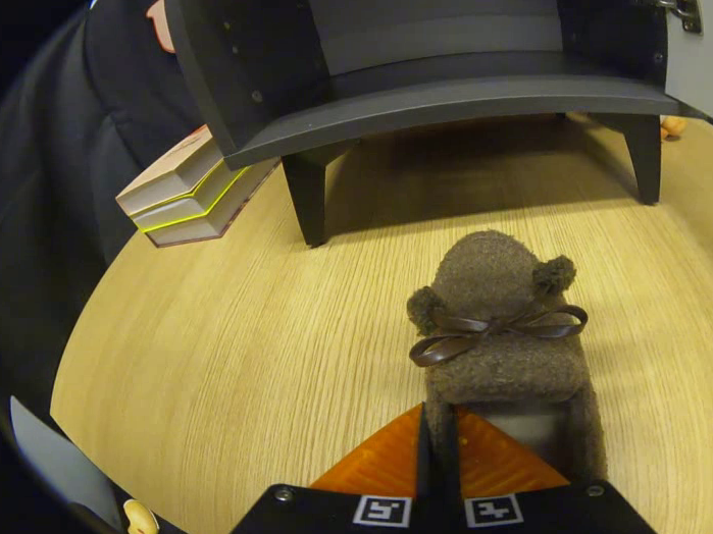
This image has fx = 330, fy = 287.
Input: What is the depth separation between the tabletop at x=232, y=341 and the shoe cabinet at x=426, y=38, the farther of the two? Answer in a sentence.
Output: The depth gap between the tabletop at x=232, y=341 and the farther shoe cabinet at x=426, y=38 is 7.3 centimetres.
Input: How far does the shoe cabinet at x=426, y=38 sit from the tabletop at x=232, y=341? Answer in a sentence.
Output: The distance separating the tabletop at x=232, y=341 and the shoe cabinet at x=426, y=38 is roughly 44.5 centimetres.
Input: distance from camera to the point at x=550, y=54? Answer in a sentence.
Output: The point at x=550, y=54 has a depth from the camera of 27.3 centimetres.
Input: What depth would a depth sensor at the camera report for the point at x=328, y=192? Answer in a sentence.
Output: The estimated depth of the point at x=328, y=192 from the camera is 38.1 centimetres.
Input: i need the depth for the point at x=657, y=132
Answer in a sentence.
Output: The point at x=657, y=132 appears at a camera distance of 16.9 centimetres.
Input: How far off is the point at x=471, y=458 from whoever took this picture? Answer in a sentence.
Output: The point at x=471, y=458 appears at a camera distance of 8.6 centimetres.
